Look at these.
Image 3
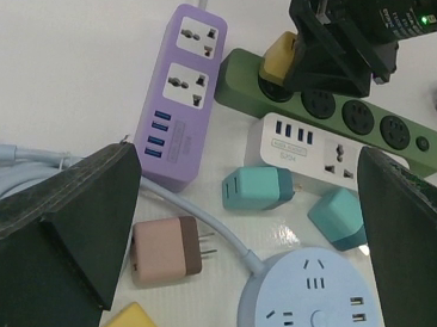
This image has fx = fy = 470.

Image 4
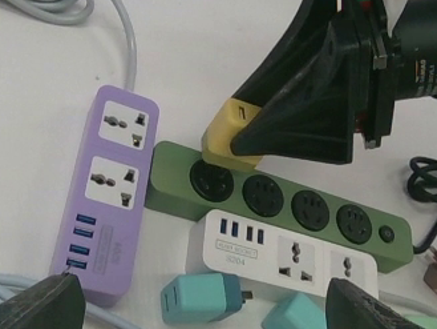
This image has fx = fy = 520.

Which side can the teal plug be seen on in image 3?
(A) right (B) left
A

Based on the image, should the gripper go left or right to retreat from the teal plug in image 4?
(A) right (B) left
B

